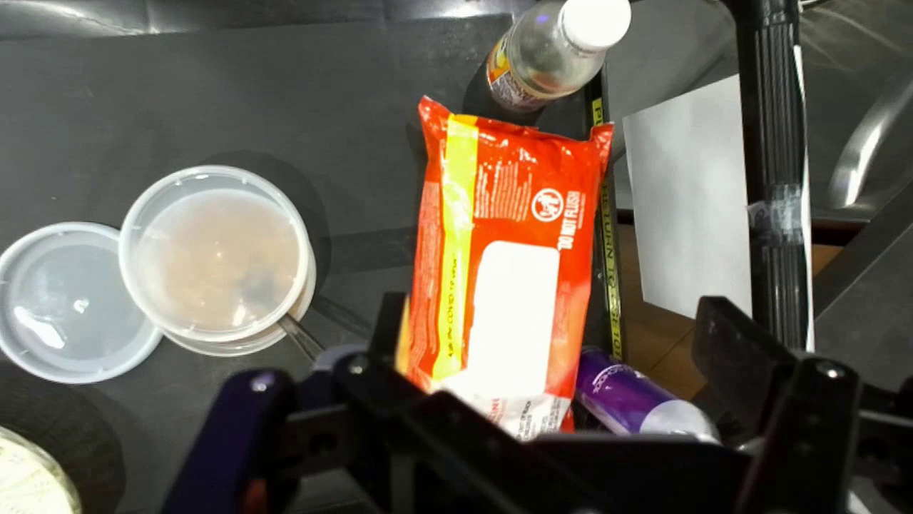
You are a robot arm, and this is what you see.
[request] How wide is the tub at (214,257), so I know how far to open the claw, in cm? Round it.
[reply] 12 cm
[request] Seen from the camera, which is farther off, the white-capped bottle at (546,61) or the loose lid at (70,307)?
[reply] the loose lid
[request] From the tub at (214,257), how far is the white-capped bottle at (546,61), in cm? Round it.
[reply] 26 cm
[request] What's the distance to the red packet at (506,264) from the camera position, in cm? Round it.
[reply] 37 cm
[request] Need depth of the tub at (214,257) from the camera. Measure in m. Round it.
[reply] 0.37 m
